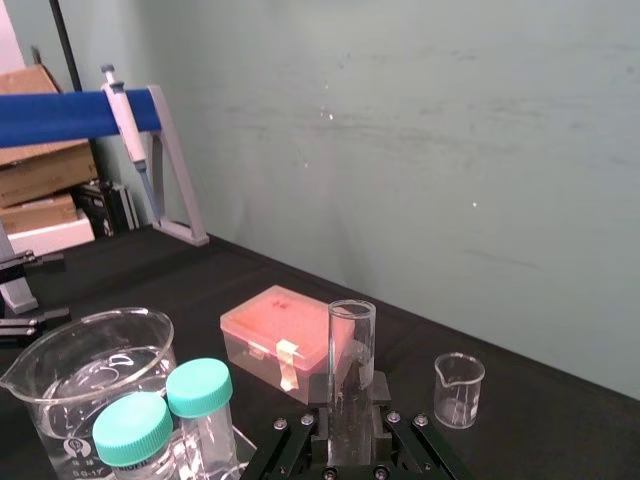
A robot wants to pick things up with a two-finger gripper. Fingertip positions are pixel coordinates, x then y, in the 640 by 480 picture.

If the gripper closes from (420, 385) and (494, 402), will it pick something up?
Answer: Yes

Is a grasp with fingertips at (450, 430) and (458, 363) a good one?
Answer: Yes

